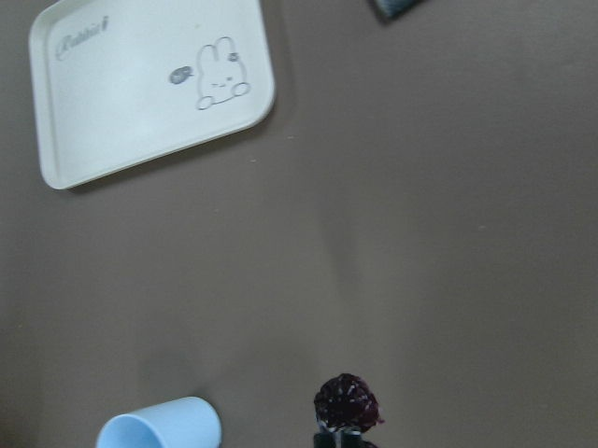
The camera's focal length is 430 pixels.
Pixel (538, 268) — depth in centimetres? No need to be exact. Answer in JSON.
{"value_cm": 30}
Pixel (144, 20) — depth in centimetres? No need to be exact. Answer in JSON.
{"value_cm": 46}
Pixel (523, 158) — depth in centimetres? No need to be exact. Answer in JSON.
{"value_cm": 31}
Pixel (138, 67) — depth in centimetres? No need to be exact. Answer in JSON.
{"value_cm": 45}
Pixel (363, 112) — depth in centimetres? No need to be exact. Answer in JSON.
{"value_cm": 35}
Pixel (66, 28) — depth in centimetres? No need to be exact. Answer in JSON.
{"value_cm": 50}
